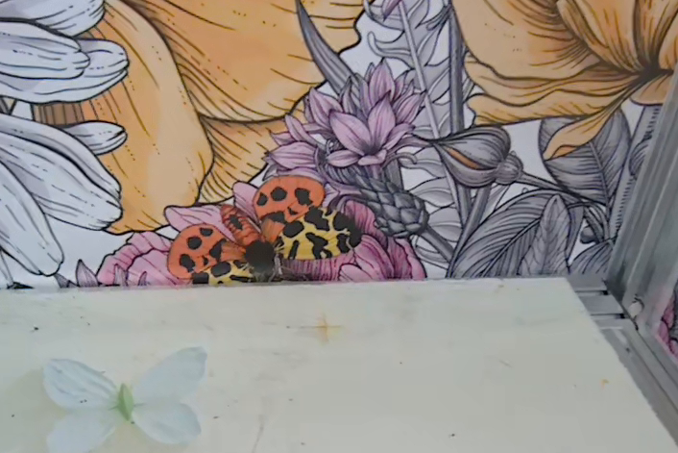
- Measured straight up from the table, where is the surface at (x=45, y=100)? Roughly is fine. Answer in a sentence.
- It's 12 centimetres up.
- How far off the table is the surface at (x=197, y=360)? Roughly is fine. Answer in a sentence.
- Its height is 0 centimetres.
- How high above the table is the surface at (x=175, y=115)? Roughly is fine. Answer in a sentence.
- Its height is 11 centimetres.
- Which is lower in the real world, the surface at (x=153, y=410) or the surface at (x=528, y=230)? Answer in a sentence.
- It's the surface at (x=153, y=410).
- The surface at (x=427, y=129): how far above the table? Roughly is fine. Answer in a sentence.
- It's 10 centimetres up.
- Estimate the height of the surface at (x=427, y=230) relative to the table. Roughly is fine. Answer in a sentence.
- Its height is 2 centimetres.
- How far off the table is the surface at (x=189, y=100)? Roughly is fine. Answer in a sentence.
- Its height is 12 centimetres.
